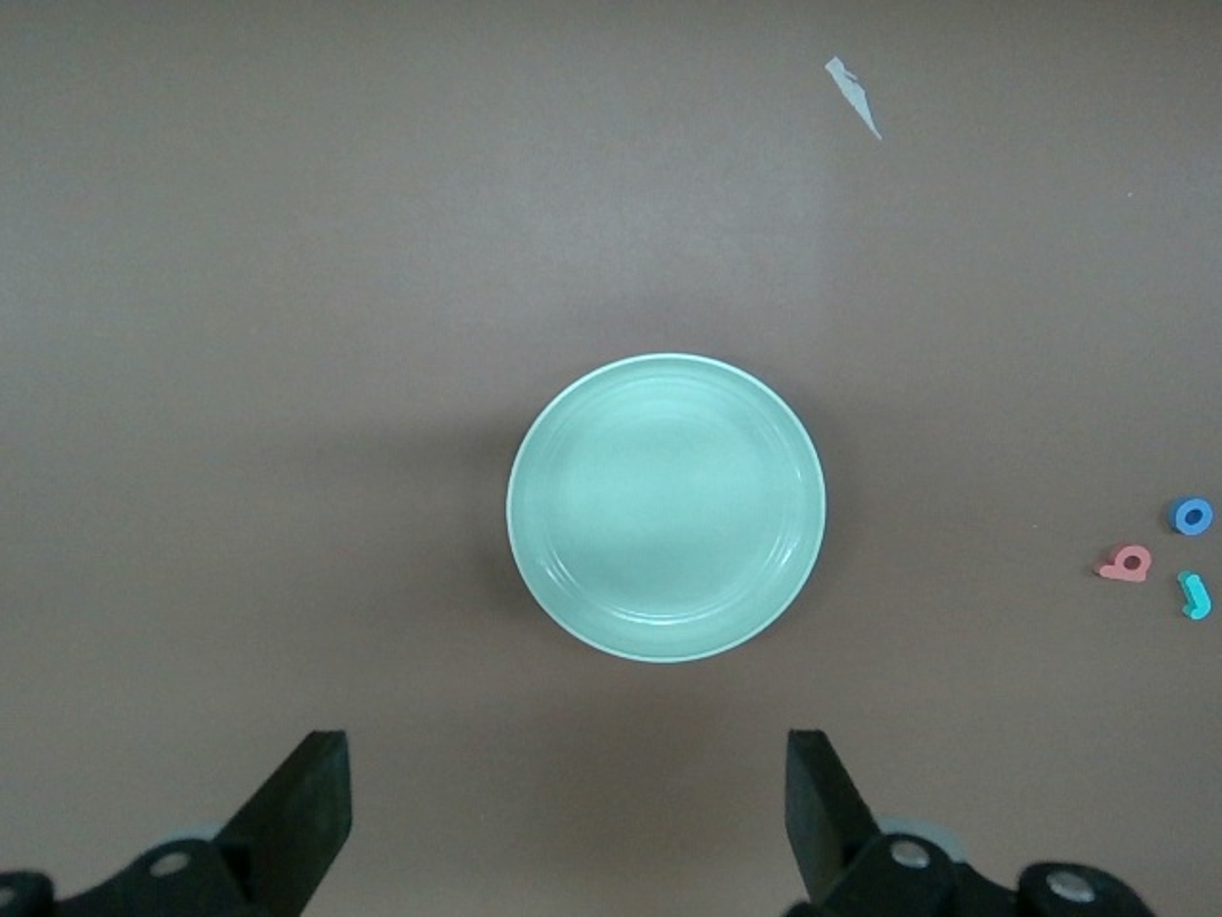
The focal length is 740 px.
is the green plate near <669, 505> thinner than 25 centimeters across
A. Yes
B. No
A
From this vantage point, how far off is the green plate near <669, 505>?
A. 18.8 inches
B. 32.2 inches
A
